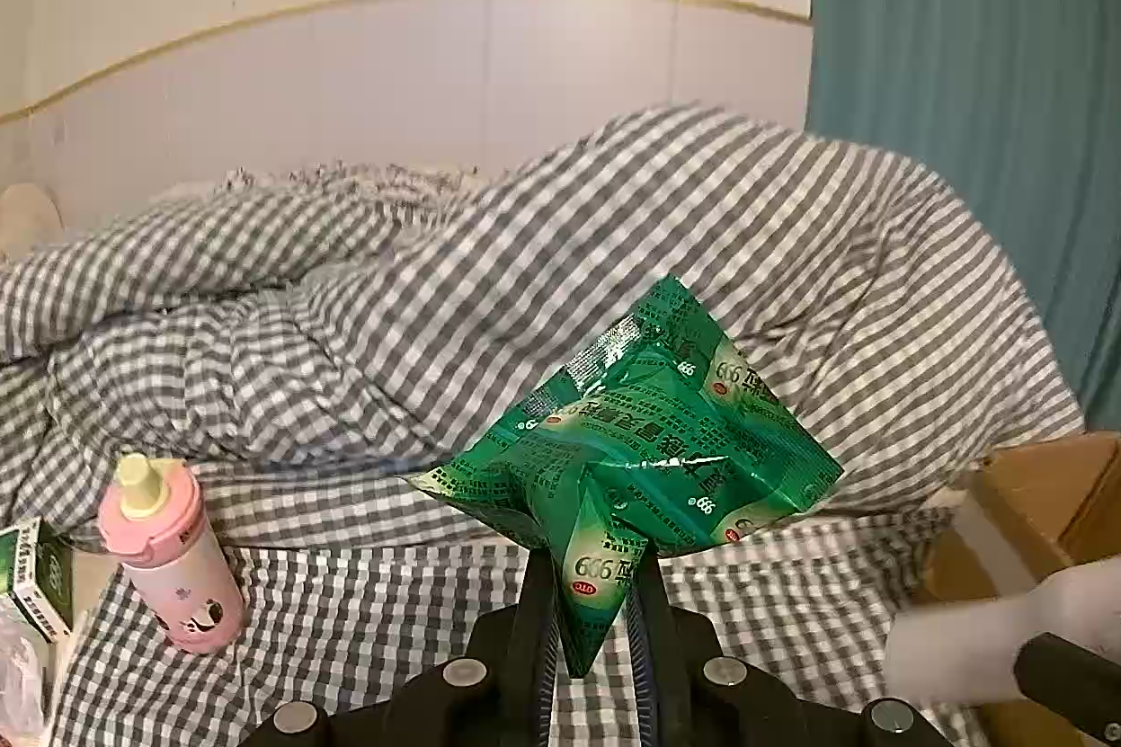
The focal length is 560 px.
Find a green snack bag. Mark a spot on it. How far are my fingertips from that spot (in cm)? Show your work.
Where the fingertips would meet: at (587, 572), depth ≈ 13.1 cm
Green snack bag: at (656, 438), depth ≈ 10.7 cm
Ahead = object depth - fingertip depth = 10.7 - 13.1 = -2.4 cm
Right of the fingertips ≈ 1.3 cm
Down from the fingertips ≈ -3.3 cm
Straight-line distance = √(ahead² + right² + down²) = √((-2.4)² + 1.3² + (-3.3)²) = 4.3 cm
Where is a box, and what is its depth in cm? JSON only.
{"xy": [1046, 507], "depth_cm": 34.8}
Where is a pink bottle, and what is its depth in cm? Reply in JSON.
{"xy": [157, 531], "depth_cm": 26.5}
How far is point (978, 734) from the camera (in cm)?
26.7
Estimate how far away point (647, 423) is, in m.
0.11
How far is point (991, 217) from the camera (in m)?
1.30
